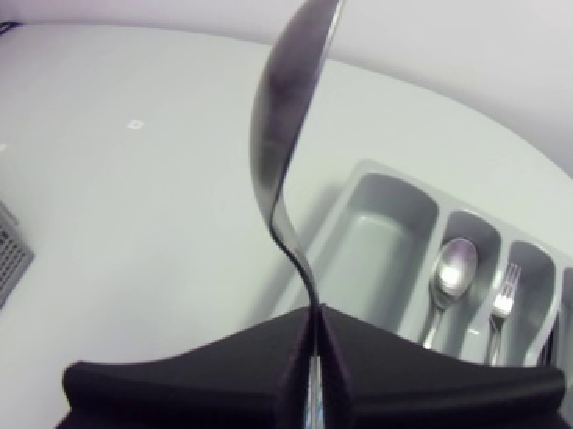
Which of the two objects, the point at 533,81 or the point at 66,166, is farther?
the point at 533,81

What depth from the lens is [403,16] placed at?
452mm

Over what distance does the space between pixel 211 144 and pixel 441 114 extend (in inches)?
12.81

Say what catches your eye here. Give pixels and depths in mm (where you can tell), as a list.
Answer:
- small metal fork (506, 292)
- smaller metal spoon (458, 272): 292 mm

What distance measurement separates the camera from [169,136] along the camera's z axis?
410 millimetres

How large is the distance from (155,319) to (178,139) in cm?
22.0

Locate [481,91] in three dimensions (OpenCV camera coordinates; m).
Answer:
(0.312, -0.204, 0.488)

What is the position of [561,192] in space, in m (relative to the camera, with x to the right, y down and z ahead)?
(0.390, -0.034, 0.396)

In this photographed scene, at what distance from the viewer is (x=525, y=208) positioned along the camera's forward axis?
1.224 ft

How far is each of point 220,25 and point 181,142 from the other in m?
0.313

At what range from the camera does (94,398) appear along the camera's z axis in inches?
1.54

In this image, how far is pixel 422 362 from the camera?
2.02 inches

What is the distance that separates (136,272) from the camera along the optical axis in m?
0.303

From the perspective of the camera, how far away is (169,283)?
0.299 m

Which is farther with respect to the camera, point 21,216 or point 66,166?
point 66,166

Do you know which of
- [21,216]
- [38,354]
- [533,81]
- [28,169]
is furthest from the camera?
[533,81]

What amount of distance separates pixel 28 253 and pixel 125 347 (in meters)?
0.151

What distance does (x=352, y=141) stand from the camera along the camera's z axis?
1.373ft
